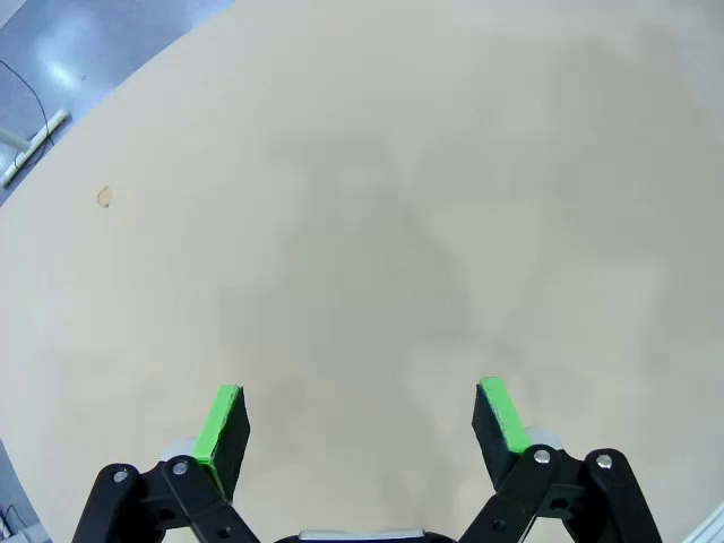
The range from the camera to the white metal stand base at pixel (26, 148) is 1.336 m.
